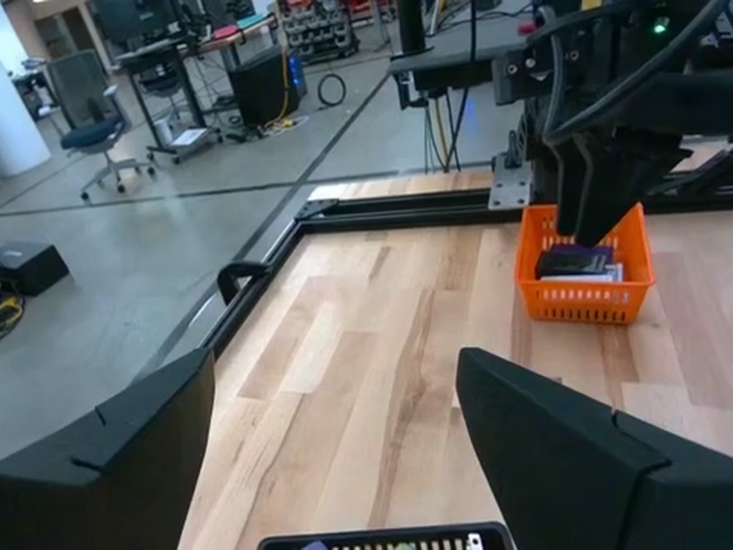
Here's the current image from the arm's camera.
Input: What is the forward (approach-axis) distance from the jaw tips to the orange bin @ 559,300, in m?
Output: 0.33m
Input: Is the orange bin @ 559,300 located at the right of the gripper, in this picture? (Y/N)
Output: Y
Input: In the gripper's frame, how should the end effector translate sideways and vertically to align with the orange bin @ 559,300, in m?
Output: 0.24m right and 0.12m down
